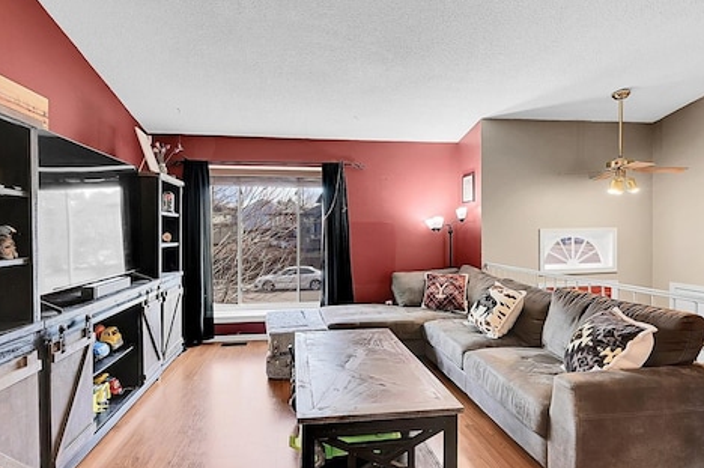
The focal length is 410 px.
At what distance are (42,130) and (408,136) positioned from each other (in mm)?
3884

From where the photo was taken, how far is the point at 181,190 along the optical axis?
15.7 ft

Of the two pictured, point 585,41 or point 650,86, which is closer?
point 585,41

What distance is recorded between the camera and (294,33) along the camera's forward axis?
9.78ft

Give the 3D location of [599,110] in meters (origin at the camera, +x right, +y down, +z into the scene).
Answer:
(2.72, -1.36, 4.56)

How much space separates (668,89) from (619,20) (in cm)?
179

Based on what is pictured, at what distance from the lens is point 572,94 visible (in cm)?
405

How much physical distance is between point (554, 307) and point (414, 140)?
2.89m

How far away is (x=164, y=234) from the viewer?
4.50 meters

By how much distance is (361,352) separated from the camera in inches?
108

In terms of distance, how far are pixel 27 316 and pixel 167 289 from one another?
81.9 inches

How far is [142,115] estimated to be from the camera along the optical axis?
4.38 meters

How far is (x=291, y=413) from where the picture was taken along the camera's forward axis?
9.99 ft

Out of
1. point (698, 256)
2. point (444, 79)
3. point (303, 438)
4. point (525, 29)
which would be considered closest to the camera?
point (303, 438)

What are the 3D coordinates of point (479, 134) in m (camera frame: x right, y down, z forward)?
(1.45, -1.13, 4.70)

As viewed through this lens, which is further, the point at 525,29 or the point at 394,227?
the point at 394,227

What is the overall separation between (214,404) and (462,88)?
3.49 meters

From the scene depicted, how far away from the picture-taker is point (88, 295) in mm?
2657

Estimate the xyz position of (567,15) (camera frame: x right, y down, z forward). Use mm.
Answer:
(1462, -1479, 2813)

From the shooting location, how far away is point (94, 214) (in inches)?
115

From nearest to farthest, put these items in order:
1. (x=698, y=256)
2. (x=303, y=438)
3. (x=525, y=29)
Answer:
(x=303, y=438)
(x=525, y=29)
(x=698, y=256)

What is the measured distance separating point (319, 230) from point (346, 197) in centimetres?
56

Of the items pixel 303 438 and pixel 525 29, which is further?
pixel 525 29
